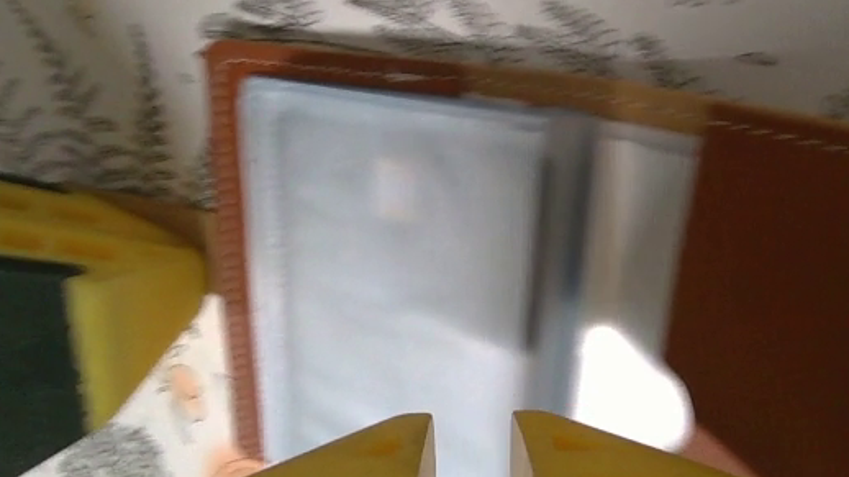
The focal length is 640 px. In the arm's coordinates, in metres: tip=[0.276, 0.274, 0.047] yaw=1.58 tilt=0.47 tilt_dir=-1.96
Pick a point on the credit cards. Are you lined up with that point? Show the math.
Credit cards: at (387, 246)
Where the gripper would land: (511, 385)
Gap right in the image ≈ -0.022 m
Gap up in the image ≈ 0.022 m
Image right, in the arm's axes = (cos(yaw), sin(yaw)) = (cos(1.58), sin(1.58)) = (-0.009, 1.000)
Image up, in the arm's axes = (-sin(yaw), cos(yaw)) = (-1.000, -0.009)
Move = gap right × image right + gap up × image up = -0.022 × (-0.009, 1.000) + 0.022 × (-1.000, -0.009) = (-0.022, -0.022) m
Target = tip + move = (0.276, 0.274) + (-0.022, -0.022) = (0.254, 0.252) m
Distance to move = √((-0.022)² + (-0.022)²) = 0.031 m
Lined up (within 0.02 m)? 0.031 ≥ 0.02, so no
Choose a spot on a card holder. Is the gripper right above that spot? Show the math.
Card holder: at (821, 295)
Where the gripper would land: (511, 385)
Gap right in the image ≈ 0.044 m
Gap up in the image ≈ 0.020 m
Image right, in the arm's axes = (cos(yaw), sin(yaw)) = (cos(1.58), sin(1.58)) = (-0.009, 1.000)
Image up, in the arm's axes = (-sin(yaw), cos(yaw)) = (-1.000, -0.009)
Move = gap right × image right + gap up × image up = 0.044 × (-0.009, 1.000) + 0.020 × (-1.000, -0.009) = (-0.020, 0.044) m
Target = tip + move = (0.276, 0.274) + (-0.020, 0.044) = (0.256, 0.318) m
Distance to move = √((-0.020)² + 0.044²) = 0.048 m
Lined up (within 0.02 m)? 0.048 ≥ 0.02, so no
